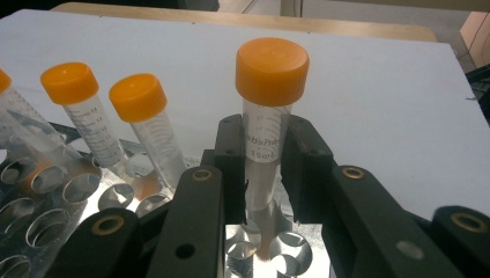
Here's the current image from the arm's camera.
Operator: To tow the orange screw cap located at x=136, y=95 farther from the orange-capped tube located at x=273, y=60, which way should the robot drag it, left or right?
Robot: left
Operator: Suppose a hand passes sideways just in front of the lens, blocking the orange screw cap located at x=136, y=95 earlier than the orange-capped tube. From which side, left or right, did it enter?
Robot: left
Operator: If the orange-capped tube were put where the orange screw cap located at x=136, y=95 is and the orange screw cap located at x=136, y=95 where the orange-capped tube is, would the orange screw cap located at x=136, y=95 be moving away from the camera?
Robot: no
